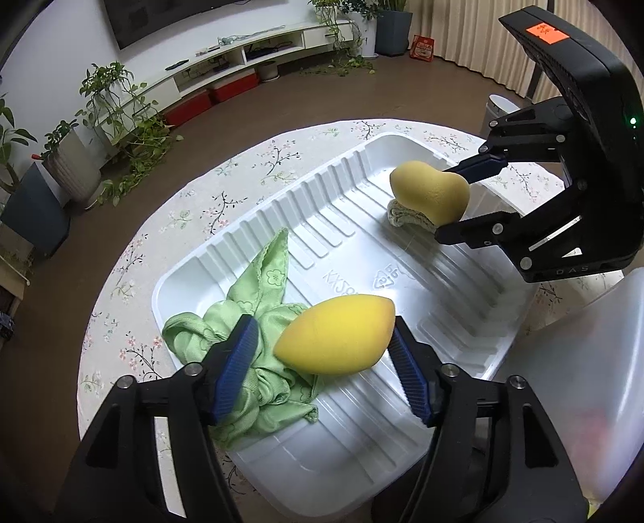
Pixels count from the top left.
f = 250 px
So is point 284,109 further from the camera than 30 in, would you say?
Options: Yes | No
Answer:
Yes
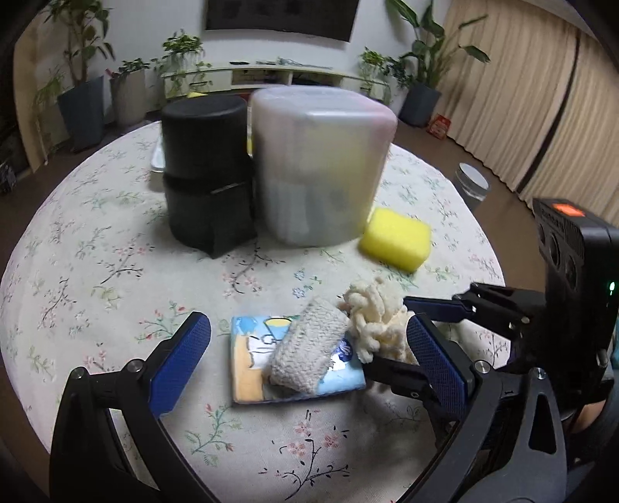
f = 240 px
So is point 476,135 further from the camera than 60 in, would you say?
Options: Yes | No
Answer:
Yes
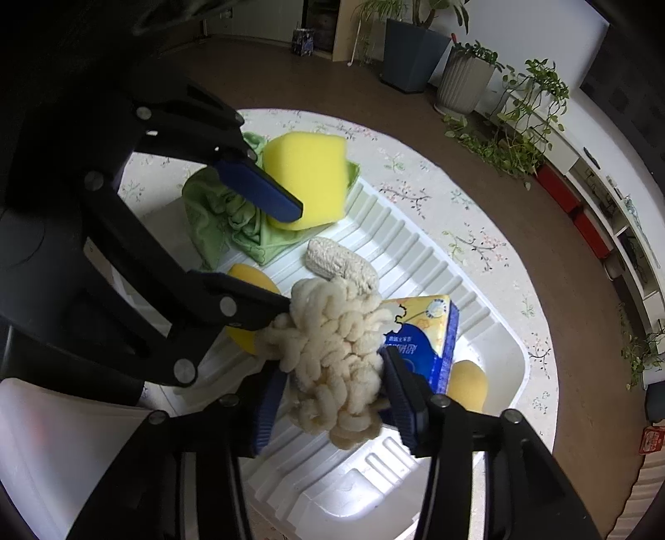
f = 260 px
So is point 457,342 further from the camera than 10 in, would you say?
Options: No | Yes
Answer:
No
